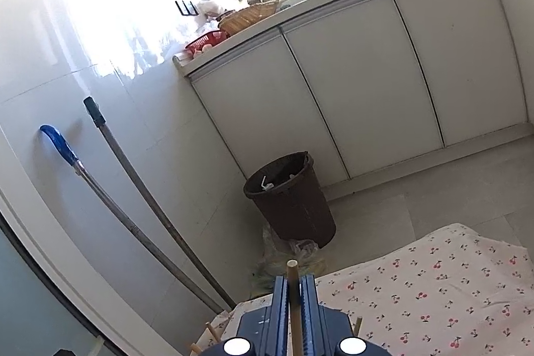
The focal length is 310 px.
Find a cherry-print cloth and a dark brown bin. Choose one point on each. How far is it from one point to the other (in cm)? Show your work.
Cherry-print cloth: pixel (461, 296), depth ≈ 39.2 cm
Dark brown bin: pixel (293, 205), depth ≈ 98.9 cm
Gap in the image plane ≈ 28.2 cm
Depth gap = 98.9 − 39.2 = 59.7 cm
Straight-line distance = √(gap in the image plane² + depth gap²) = √(28.2² + 59.7²) = 66.0 cm
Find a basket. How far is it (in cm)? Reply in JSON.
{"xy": [235, 21], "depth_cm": 101.3}
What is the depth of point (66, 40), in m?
0.547
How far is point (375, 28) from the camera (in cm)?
88.1
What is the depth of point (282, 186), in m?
0.937
